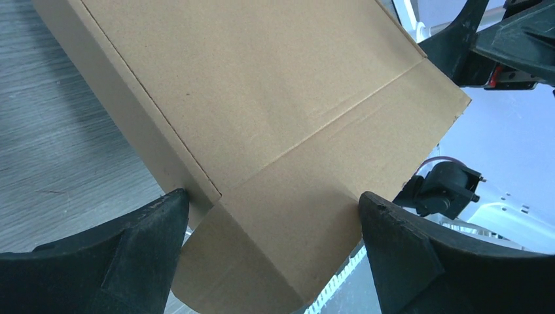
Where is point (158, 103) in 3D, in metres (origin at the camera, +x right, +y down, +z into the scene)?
(-0.056, -0.026, 0.133)

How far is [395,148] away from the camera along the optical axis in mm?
190

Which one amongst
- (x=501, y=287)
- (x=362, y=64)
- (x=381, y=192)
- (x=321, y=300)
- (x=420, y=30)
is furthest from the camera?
(x=420, y=30)

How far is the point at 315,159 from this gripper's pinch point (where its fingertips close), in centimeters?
2.9

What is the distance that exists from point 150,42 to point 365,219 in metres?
0.139

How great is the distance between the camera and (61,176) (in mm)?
211

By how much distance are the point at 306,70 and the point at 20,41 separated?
197 mm

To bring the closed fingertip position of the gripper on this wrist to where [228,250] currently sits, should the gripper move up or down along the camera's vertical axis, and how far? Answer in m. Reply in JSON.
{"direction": "down", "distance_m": 0.023}

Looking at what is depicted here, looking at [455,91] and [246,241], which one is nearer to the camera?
[246,241]

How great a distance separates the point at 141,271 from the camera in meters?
0.095

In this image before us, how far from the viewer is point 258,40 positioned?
179 millimetres

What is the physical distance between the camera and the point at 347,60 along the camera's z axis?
8.42 inches

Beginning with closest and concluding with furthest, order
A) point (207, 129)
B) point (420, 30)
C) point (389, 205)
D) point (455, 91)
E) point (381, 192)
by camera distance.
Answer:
point (389, 205) < point (207, 129) < point (381, 192) < point (455, 91) < point (420, 30)

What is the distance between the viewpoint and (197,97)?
143 millimetres

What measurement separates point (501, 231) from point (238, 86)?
47.4 centimetres

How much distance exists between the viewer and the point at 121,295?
0.083 m

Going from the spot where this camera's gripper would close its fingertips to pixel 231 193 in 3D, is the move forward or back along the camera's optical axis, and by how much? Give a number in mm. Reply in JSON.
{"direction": "back", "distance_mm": 22}

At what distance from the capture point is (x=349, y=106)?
0.189 meters

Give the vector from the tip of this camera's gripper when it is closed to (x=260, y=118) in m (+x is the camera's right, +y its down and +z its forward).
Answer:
(-0.006, -0.039, 0.003)

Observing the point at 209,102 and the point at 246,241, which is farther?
the point at 209,102

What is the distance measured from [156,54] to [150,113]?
1.36 inches

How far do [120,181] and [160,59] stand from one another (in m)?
0.141

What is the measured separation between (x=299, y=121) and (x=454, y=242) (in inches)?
4.15

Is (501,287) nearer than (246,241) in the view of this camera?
Yes

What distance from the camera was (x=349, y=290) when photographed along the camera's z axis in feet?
1.607

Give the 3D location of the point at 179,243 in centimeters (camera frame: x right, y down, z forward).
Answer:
(-4.6, 3.9, 13.1)

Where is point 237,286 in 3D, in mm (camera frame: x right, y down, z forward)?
(-18, 58, 127)
